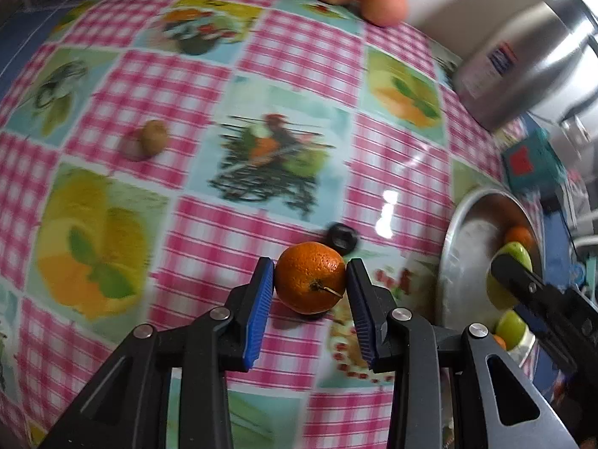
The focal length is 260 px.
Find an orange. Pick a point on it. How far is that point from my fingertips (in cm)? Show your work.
Where the fingertips would meet: at (306, 264), depth ≈ 13.1 cm
Orange: at (308, 267), depth ≈ 11.2 cm
Ahead = object depth − fingertip depth = 11.2 − 13.1 = -1.9 cm
Right of the fingertips ≈ 0.1 cm
Down from the fingertips ≈ -0.3 cm
Straight-line distance = √(ahead² + right² + down²) = √((-1.9)² + 0.1² + (-0.3)²) = 1.9 cm
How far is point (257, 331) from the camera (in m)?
0.075
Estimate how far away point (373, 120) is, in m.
0.245
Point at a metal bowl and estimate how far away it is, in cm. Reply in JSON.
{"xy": [480, 221], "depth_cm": 25.2}
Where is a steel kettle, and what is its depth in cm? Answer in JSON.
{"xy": [492, 77], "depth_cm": 25.9}
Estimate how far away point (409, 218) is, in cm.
22.3
